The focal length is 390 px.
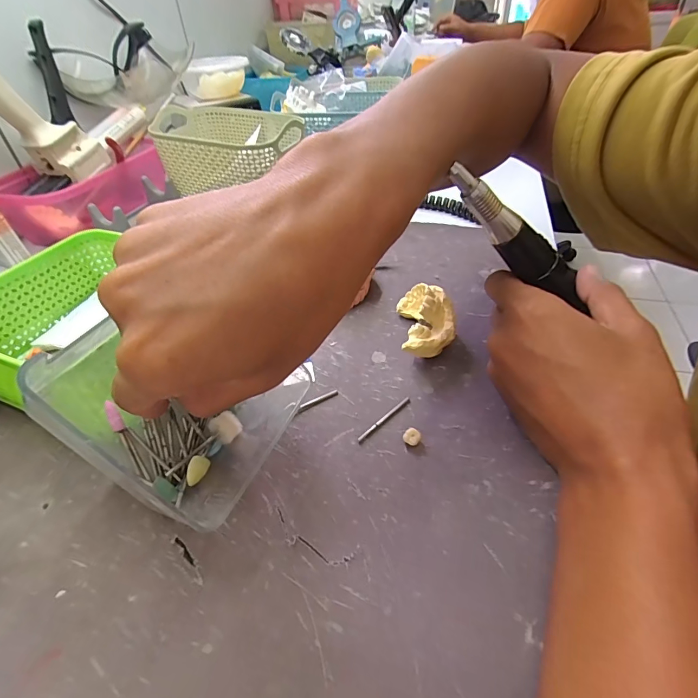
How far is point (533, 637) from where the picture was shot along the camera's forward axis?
0.158 meters

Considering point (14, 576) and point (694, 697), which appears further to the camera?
point (14, 576)

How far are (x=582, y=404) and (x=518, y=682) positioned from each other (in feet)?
0.371

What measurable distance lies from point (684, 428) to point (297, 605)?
181 millimetres

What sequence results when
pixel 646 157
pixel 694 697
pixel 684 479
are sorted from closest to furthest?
pixel 694 697, pixel 684 479, pixel 646 157

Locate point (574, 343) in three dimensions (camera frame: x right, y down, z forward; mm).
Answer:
(108, -2, 189)

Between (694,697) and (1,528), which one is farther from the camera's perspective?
(1,528)

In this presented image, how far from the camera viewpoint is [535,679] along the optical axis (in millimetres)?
149

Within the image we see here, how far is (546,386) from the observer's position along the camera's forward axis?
0.193 meters

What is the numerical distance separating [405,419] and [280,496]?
84 mm

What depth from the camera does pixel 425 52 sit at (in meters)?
0.834

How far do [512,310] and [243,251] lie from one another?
0.146 meters

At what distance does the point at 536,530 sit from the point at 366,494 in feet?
0.272

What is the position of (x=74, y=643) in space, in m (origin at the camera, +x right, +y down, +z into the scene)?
(-0.115, 0.123, 0.165)

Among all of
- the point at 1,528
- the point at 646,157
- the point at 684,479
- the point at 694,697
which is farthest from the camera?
the point at 646,157

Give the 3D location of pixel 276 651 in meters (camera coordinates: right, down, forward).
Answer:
(-0.029, 0.123, 0.160)

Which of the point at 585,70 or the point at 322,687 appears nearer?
the point at 322,687

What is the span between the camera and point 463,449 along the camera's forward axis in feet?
0.732

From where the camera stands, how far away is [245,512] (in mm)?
203

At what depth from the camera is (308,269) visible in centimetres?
13.9

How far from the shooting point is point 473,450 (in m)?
0.222

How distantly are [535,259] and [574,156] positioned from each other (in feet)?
0.282

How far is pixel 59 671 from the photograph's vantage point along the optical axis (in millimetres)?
159
